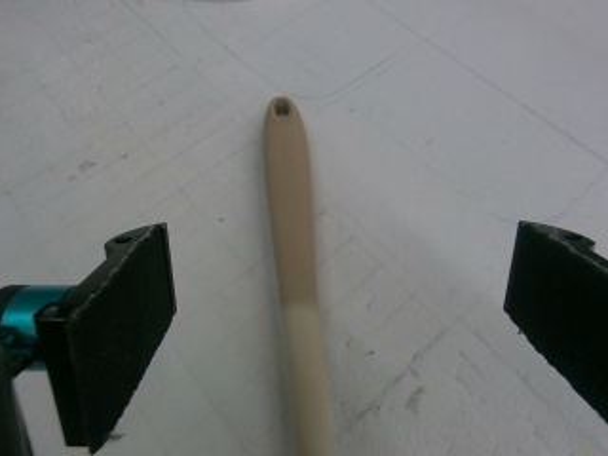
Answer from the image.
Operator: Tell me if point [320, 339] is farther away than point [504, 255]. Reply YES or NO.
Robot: NO
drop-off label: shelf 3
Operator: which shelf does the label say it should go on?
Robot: The label says it should go on shelf 3.
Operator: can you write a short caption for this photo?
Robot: A smooth tan stick with a hole in its end lies on a scuffed white surface between two black gripper jaws.
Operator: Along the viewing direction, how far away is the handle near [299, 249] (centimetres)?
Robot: Around 18.0 centimetres
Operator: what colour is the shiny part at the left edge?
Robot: teal blue
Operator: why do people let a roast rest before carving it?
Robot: Resting lets the juices settle back into the meat so fewer run out when it's cut.
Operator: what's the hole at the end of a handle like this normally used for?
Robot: It's normally used for hanging the thing up on a hook or a loop of string.
